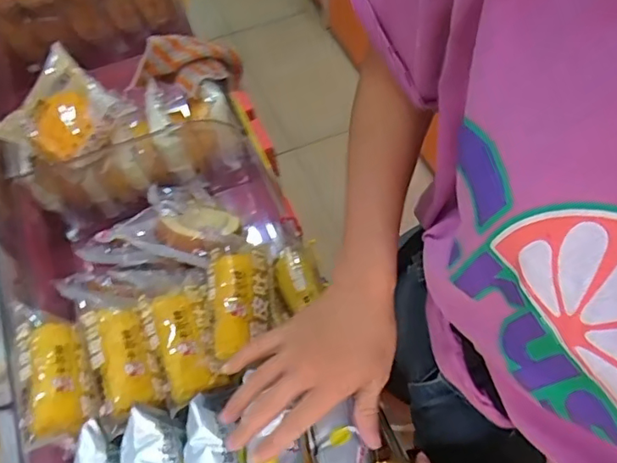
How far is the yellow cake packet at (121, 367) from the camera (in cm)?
49.7
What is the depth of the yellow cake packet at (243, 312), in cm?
52.2
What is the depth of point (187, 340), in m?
0.499
